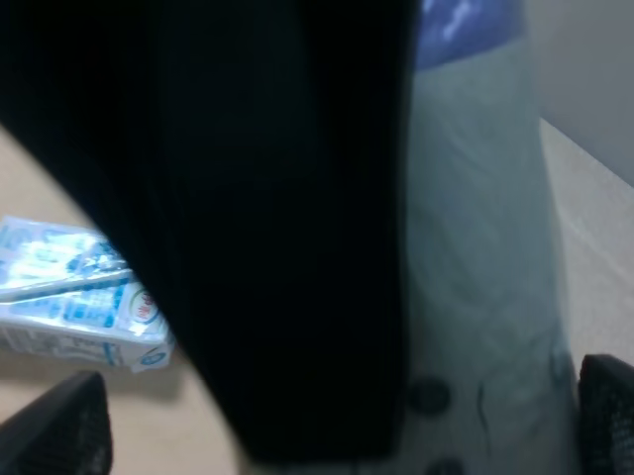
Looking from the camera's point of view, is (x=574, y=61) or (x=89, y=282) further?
(x=574, y=61)

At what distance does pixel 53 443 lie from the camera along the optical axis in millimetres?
92

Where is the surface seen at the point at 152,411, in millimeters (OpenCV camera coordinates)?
(-94, 97, 341)

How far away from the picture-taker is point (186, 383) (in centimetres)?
35.3

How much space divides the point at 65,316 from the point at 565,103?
402mm

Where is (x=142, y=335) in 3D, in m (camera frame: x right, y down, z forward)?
(-0.095, 0.052, 0.326)

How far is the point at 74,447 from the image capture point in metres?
0.099

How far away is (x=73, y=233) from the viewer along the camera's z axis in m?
0.372

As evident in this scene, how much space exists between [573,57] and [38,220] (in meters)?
0.412

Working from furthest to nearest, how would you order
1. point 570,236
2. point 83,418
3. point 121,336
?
point 570,236
point 121,336
point 83,418

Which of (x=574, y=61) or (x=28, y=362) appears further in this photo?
(x=574, y=61)

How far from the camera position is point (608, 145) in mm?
483

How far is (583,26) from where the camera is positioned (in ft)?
1.523

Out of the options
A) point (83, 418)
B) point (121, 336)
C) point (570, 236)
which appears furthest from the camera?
point (570, 236)

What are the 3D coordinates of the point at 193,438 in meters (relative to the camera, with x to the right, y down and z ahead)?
(-0.069, 0.111, 0.336)

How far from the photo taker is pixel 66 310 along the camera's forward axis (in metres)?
0.335

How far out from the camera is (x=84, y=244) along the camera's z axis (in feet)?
1.197

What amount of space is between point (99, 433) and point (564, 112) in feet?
1.562

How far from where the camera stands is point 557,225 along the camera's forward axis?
1.513 ft

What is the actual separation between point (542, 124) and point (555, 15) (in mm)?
88

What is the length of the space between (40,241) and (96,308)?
64 millimetres

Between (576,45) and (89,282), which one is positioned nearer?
(89,282)
